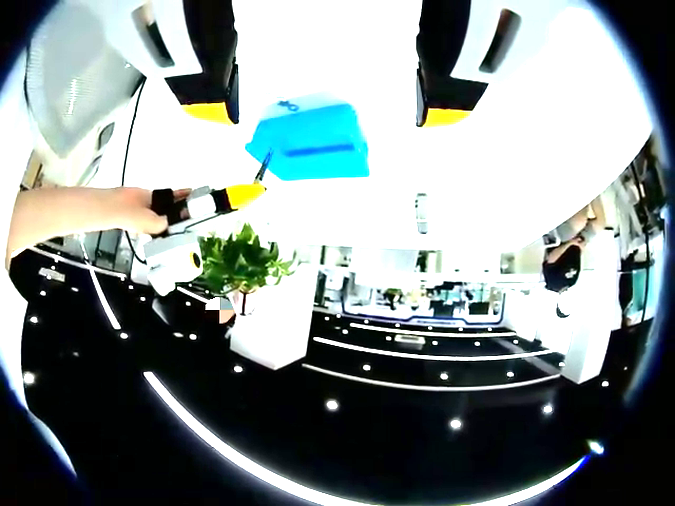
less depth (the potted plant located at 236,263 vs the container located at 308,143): The container
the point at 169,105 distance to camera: 26 cm
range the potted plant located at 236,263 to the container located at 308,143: 49 cm
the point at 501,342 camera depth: 401 cm
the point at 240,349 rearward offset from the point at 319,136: 294 cm
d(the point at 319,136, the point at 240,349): 396 cm
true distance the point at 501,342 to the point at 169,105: 697 cm
